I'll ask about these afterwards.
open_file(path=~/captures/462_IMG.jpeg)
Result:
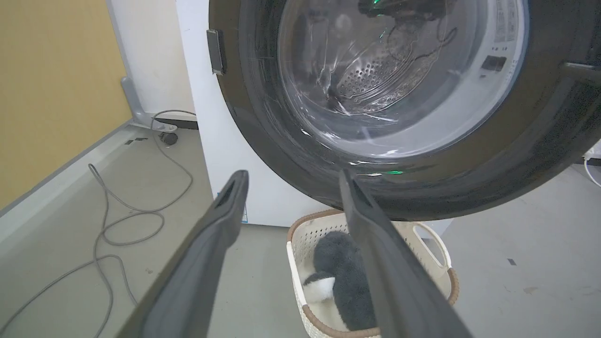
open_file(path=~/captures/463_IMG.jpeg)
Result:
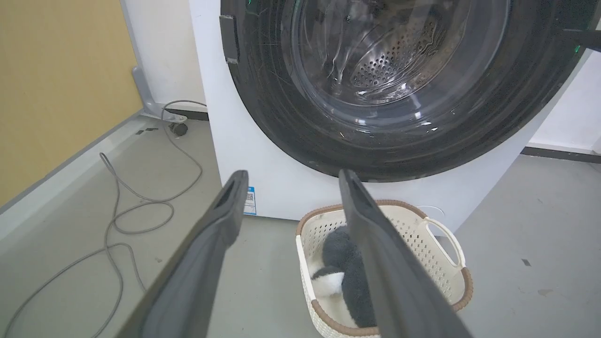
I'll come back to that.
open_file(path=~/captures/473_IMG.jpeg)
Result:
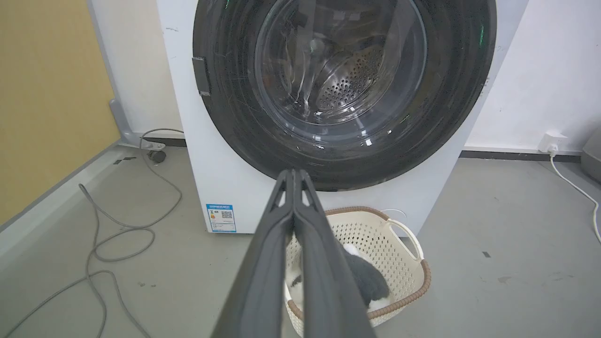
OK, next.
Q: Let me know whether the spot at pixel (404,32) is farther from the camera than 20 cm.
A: yep
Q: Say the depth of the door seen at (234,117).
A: 43.7 cm
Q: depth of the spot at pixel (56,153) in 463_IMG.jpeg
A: 66.9 cm
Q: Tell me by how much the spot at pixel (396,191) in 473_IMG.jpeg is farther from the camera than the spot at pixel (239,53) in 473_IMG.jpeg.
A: 18.3 cm
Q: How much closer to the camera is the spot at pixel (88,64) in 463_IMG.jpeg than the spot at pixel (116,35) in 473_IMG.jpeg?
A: 13.1 cm
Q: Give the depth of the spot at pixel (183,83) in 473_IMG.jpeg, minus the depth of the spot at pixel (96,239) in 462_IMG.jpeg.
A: -18.2 cm
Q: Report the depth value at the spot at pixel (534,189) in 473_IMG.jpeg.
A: 94.9 cm
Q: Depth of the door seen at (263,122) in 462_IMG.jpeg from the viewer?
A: 40.7 cm
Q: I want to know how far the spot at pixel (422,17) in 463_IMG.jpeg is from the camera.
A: 35.6 cm
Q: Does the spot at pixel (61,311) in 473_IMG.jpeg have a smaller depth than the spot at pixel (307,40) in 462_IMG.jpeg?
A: nope
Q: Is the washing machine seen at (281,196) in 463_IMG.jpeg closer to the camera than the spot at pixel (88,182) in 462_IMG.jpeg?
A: yep
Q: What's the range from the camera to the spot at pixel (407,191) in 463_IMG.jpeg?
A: 52.1 cm
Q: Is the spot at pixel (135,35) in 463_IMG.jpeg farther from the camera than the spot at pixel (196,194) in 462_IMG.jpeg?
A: yep
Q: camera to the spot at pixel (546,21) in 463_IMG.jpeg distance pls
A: 27.6 cm
